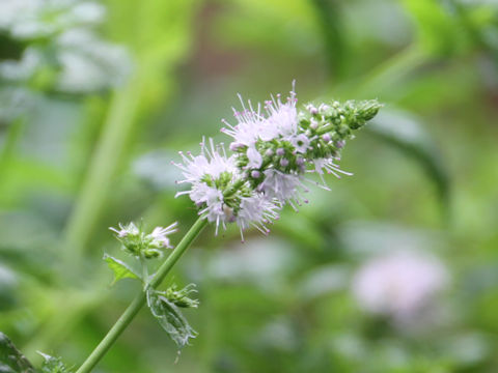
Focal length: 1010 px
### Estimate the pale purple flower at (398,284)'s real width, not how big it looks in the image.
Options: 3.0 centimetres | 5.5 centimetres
3.0 centimetres

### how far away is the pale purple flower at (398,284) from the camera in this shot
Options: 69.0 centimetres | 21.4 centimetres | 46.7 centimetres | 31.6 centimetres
31.6 centimetres

